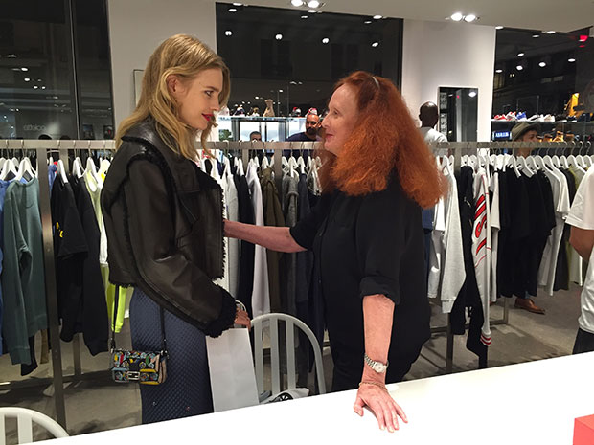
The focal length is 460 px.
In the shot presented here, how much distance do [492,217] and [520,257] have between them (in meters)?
0.44

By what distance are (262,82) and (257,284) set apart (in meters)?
3.37

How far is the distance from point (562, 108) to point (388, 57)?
2.45 metres

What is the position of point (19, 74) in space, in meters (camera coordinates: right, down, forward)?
(-2.65, -1.42, 4.40)

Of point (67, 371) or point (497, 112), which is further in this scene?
point (497, 112)

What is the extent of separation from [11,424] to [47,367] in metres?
0.82

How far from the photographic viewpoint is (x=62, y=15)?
14.7 feet

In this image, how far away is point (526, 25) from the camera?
15.9 ft

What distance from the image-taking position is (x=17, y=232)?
7.48ft

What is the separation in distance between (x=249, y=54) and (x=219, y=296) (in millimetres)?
4505

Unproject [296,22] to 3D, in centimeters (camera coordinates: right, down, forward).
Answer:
(-1, -236, 543)

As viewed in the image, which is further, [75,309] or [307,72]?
[307,72]

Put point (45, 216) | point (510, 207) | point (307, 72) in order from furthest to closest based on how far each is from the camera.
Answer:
point (307, 72) > point (510, 207) > point (45, 216)

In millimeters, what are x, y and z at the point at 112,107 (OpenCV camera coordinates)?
(-1826, -1138, 4562)

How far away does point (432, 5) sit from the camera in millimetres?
4137

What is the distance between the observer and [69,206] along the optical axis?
2365mm

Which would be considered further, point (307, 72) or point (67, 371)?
point (307, 72)

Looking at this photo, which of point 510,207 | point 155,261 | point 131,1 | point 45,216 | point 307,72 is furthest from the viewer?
point 307,72

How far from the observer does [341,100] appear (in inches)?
55.2

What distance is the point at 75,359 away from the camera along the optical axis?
313cm

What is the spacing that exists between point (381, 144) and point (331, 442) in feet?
2.52

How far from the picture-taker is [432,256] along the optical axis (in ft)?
9.36

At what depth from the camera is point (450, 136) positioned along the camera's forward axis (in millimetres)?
5980
